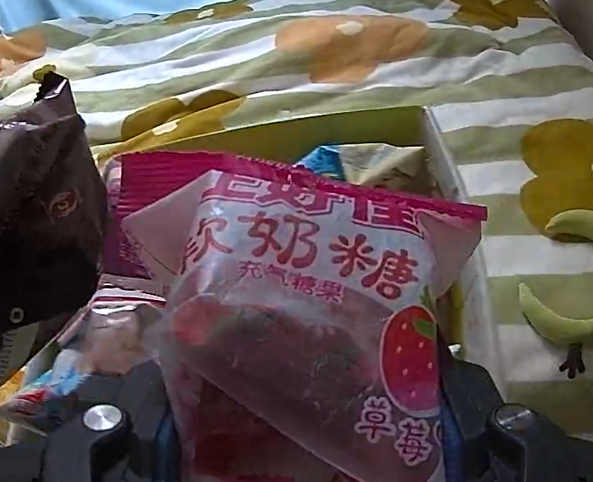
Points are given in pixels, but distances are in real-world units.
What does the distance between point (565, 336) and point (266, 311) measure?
20.02 inches

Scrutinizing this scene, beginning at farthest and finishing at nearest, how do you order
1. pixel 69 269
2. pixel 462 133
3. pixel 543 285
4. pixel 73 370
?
pixel 462 133 → pixel 543 285 → pixel 73 370 → pixel 69 269

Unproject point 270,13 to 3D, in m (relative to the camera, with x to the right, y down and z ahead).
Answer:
(-0.059, -0.505, 1.044)

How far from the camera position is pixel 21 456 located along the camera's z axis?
7.3cm

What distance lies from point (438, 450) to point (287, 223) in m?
0.052

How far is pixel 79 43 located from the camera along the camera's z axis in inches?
46.72

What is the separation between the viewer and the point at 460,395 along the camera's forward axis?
0.286ft

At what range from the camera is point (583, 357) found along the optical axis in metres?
0.477

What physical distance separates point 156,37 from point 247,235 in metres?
1.110

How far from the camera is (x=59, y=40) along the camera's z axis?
1.167m

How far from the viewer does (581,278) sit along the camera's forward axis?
1.744 ft

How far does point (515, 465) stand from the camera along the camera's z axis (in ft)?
0.233

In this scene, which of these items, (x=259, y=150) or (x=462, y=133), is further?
(x=462, y=133)

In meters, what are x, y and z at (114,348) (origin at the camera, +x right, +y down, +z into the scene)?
(-0.086, 0.052, 0.225)

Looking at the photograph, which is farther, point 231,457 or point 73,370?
point 73,370

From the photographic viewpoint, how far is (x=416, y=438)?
8.4cm

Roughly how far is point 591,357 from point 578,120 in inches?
15.28

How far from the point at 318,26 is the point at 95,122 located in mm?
470

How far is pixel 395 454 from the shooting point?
0.083 meters

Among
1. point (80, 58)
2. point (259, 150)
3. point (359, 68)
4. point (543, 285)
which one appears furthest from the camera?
point (80, 58)

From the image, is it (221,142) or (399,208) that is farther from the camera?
(221,142)

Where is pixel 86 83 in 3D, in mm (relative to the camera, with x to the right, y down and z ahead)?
(-453, -329, 975)

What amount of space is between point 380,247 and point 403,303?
12 millimetres
